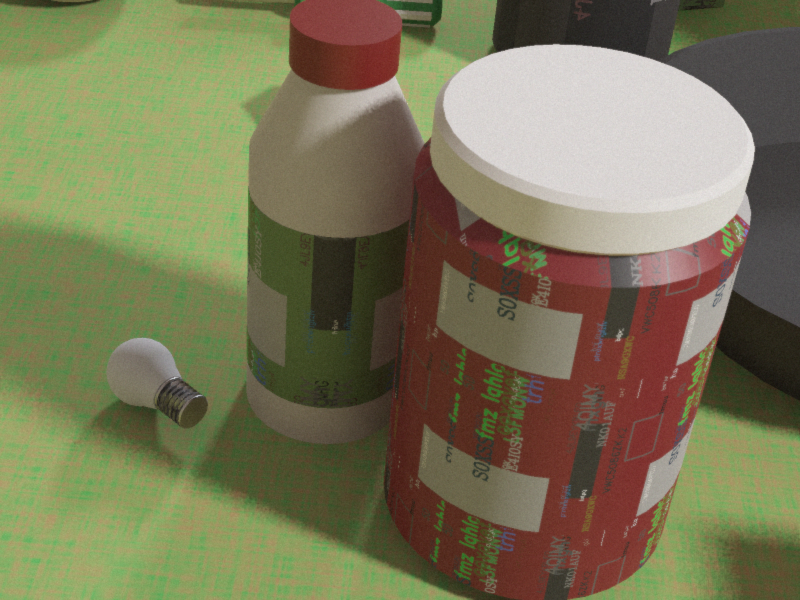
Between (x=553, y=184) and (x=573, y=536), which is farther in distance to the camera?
(x=573, y=536)

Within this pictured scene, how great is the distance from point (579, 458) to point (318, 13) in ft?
0.45

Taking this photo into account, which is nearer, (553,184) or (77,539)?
(553,184)

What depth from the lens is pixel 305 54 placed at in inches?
13.92

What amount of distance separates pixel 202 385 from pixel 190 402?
0.099ft

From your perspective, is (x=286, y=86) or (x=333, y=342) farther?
(x=333, y=342)

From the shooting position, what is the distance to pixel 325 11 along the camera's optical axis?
1.188ft

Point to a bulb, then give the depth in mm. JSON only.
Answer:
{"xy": [154, 381], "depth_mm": 412}

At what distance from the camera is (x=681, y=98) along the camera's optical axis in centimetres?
33.4

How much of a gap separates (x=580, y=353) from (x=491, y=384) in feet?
0.08

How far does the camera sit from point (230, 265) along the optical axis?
489 millimetres

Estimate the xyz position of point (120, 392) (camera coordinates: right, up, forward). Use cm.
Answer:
(-8.6, -2.9, 41.6)

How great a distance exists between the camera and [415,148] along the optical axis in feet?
1.23

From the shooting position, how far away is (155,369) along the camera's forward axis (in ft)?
1.36

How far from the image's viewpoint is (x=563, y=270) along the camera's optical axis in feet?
1.00

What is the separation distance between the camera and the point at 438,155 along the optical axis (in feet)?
1.05

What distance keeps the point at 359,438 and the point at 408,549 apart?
0.154ft

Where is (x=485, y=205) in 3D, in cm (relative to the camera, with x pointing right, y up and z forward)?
(1.9, 2.1, 30.7)

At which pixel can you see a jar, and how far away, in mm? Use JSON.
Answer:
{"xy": [560, 314], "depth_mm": 309}
